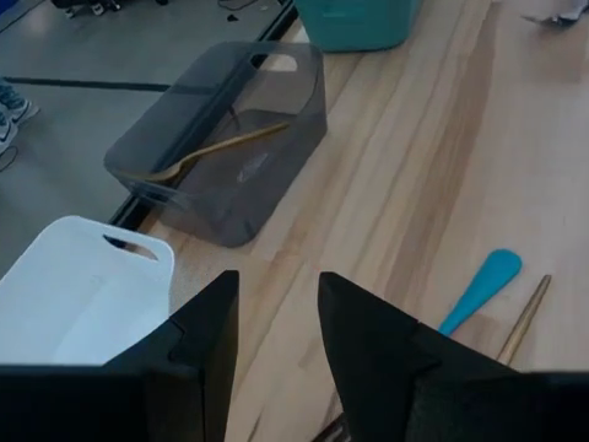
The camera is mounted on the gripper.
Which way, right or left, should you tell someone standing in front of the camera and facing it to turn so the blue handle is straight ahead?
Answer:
Left.
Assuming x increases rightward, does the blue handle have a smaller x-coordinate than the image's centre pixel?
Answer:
No.
